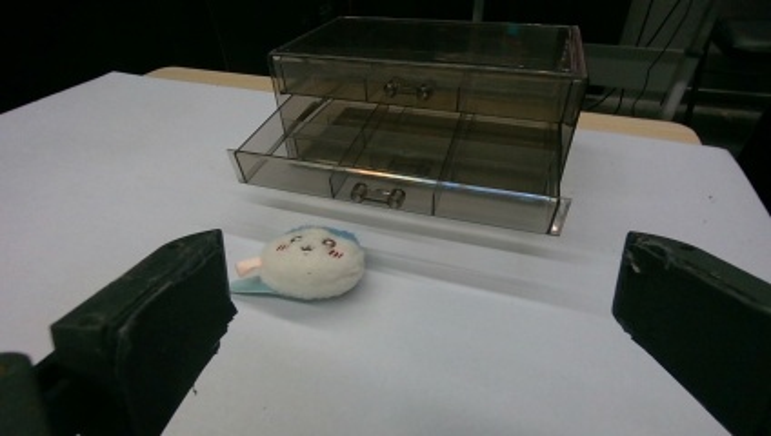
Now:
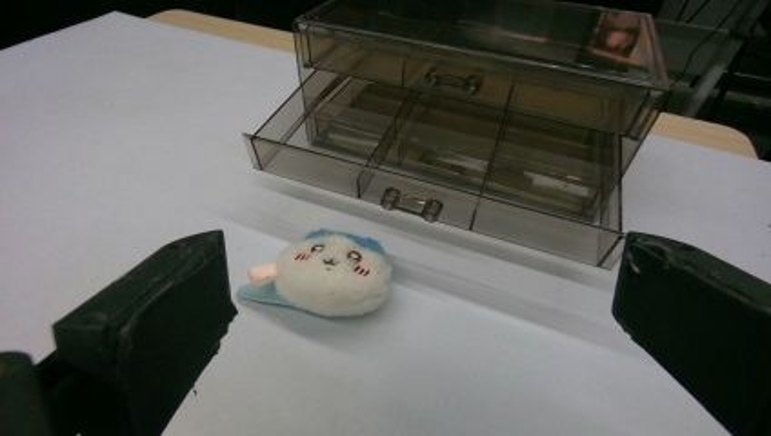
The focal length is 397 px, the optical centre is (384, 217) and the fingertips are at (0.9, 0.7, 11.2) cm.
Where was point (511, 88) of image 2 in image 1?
[459, 90]
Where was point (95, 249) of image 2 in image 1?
[96, 264]
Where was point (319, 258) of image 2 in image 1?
[297, 246]
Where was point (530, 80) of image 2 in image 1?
[473, 83]
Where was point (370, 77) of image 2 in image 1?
[337, 96]
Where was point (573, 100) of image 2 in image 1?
[512, 96]
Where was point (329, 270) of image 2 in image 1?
[306, 255]
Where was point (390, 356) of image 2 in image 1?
[366, 330]
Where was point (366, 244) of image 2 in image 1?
[340, 234]
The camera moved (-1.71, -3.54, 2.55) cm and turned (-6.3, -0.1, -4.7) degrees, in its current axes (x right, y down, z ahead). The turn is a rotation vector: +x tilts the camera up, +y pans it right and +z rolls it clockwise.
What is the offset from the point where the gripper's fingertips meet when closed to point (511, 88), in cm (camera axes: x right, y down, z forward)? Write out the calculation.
Match in image 1: (459, 90)
Lens distortion: small
Corrected for the turn = (459, 90) rotated by (6.3, 0.1, 4.7) degrees = (475, 47)
Disparity in y = 47 - 88 = -41 px
Pixels from centre = 47 - 217 = -170 px
Depth = (focal length * move down - pixels from centre * move ahead) / disparity = (397 * (-3.54) - (-170) * 2.55) / (-41) = (-1405.38 - (-433.5)) / (-41) = -971.88 / (-41) = 23.7 cm
Right of the camera = (x - centre x) * depth / focal length = (511 - 384) * 23.7 / 397 = 7.6 cm
Down from the camera = (y - centre y) * depth / focal length = (88 - 217) * 23.7 / 397 = -7.7 cm
From the fingertips = (right, down, depth) - fingertips = (7.6, -7.7, 23.7) - (0.9, 0.7, 11.2) = (6.7, -8.4, 12.5) cm
Between the fingers? no
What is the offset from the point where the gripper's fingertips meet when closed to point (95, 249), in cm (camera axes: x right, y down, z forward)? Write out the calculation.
Match in image 1: (96, 264)
Lens distortion: small
Corrected for the turn = (96, 264) rotated by (6.3, 0.1, 4.7) degrees = (97, 197)
Disparity in y = 197 - 249 = -52 px
Pixels from centre = 197 - 217 = -20 px
Depth = (focal length * move down - pixels from centre * move ahead) / disparity = (397 * (-3.54) - (-20) * 2.55) / (-52) = (-1405.38 - (-51)) / (-52) = -1354.38 / (-52) = 26.0 cm
Right of the camera: about -19.2 cm
Down from the camera: about 2.2 cm
From the fingertips = (right, down, depth) - fingertips = (-19.2, 2.2, 26.0) - (0.9, 0.7, 11.2) = (-20.1, 1.5, 14.8) cm
Between the fingers? no
